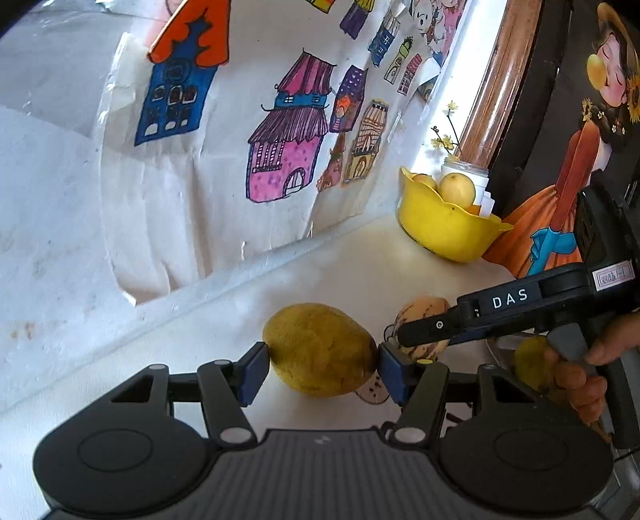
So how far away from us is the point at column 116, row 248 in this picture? Its depth is about 4.2 inches.
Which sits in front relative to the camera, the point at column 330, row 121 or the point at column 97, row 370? Looks like the point at column 97, row 370.
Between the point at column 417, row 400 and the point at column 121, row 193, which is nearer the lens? The point at column 417, row 400.
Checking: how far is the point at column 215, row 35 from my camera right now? 3.8 inches from the camera.
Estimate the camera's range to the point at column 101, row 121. Estimated at 3.2 inches.
